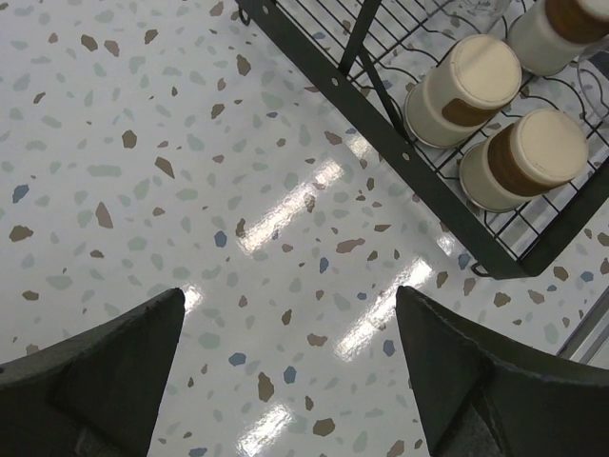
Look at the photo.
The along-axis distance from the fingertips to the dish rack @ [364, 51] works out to 8.8 inches.
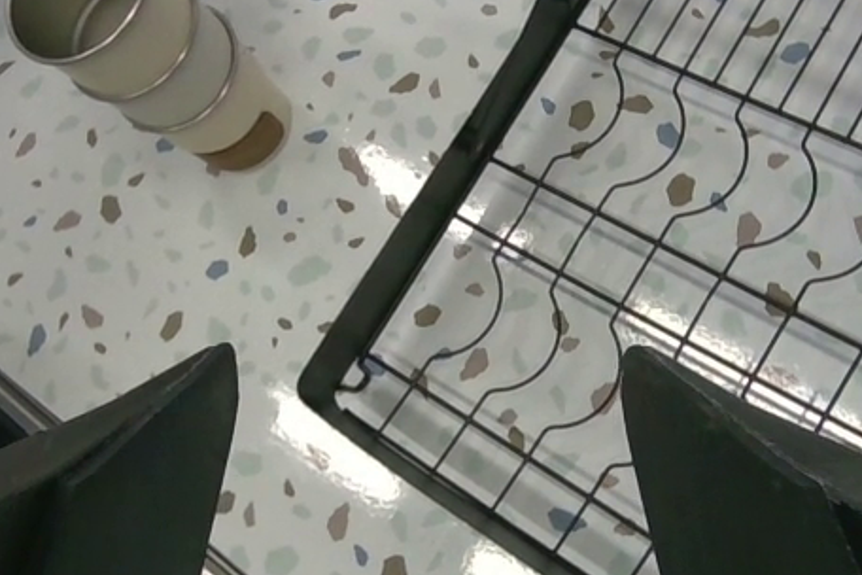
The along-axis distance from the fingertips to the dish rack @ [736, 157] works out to 8.8 inches.
